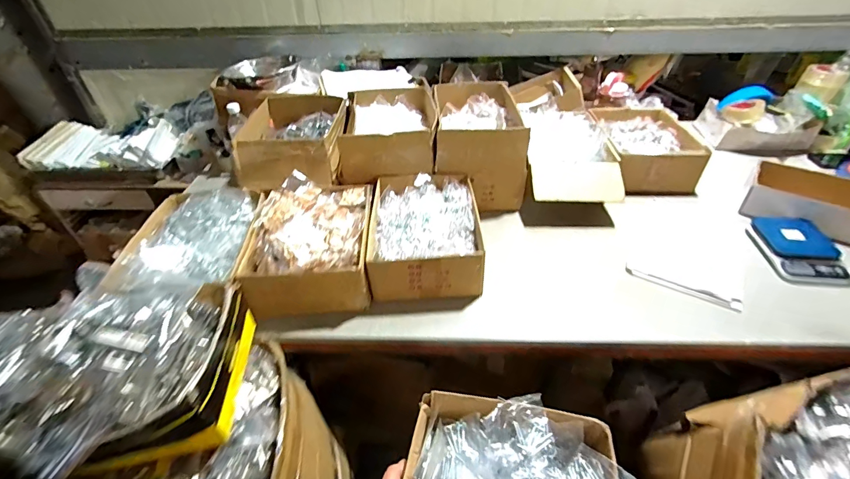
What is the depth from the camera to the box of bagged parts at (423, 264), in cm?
94.3
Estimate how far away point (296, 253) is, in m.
0.821
